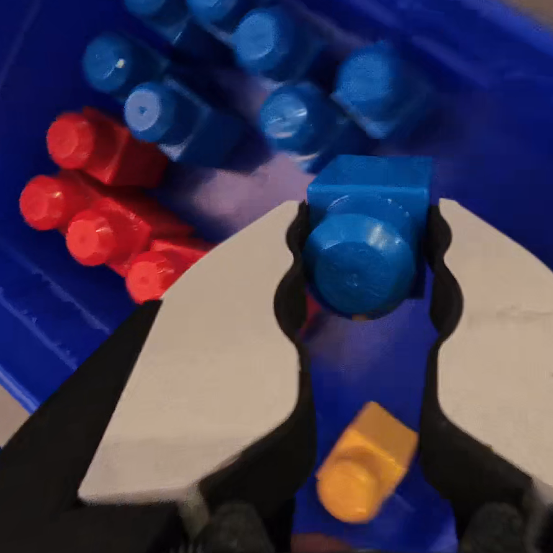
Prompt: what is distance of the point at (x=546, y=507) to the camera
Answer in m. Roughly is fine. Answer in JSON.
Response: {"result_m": 0.06}

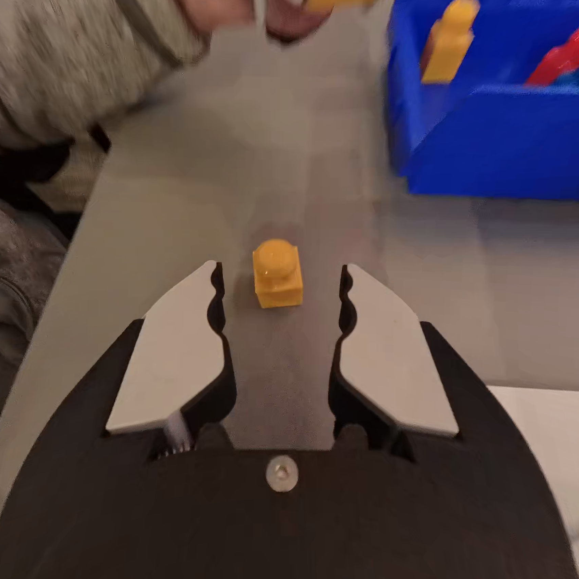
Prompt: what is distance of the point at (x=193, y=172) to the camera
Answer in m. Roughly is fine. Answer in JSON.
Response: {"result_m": 0.26}

